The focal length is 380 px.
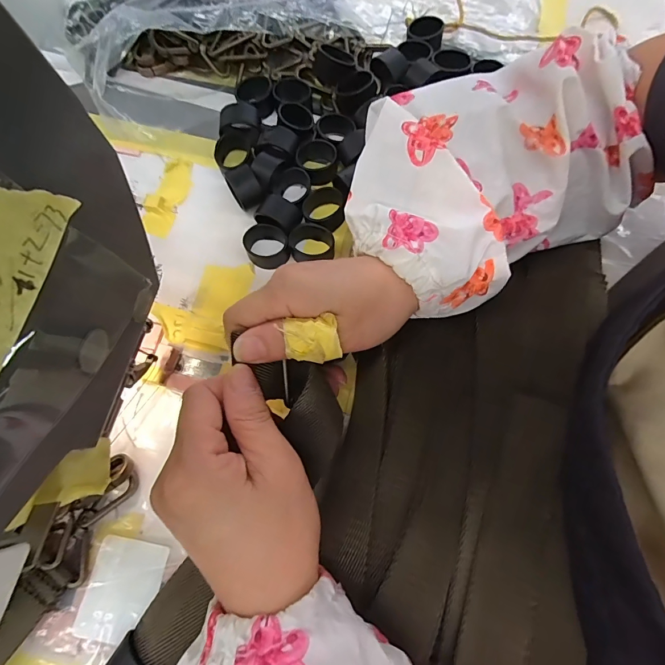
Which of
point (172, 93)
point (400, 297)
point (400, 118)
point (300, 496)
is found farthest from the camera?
point (172, 93)

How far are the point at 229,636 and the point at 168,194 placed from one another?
0.912ft

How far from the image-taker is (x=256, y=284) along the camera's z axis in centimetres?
26.8

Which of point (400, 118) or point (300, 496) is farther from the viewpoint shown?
point (400, 118)

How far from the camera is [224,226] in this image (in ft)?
0.925

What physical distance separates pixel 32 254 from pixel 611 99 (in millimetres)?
282

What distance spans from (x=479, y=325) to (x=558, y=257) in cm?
8.8

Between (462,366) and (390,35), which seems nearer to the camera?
(462,366)

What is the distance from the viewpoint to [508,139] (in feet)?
0.697

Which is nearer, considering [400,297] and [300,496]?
[300,496]

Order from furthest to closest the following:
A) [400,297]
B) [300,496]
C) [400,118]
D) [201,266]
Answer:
[201,266] → [400,118] → [400,297] → [300,496]

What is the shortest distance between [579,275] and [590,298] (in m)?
0.020

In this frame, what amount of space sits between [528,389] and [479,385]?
0.088 feet

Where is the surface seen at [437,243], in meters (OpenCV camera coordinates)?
(0.054, -0.046, 0.195)

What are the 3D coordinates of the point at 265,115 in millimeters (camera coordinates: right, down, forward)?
(-55, -179, 313)

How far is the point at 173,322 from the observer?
0.260m

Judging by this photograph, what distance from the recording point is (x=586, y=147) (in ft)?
0.705

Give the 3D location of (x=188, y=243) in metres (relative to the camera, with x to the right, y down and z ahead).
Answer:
(-0.106, -0.065, 0.279)

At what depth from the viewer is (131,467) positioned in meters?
0.229

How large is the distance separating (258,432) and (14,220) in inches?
4.68

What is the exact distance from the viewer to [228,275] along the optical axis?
272 millimetres

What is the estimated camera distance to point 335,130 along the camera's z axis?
0.982 ft

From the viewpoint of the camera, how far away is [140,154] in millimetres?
300
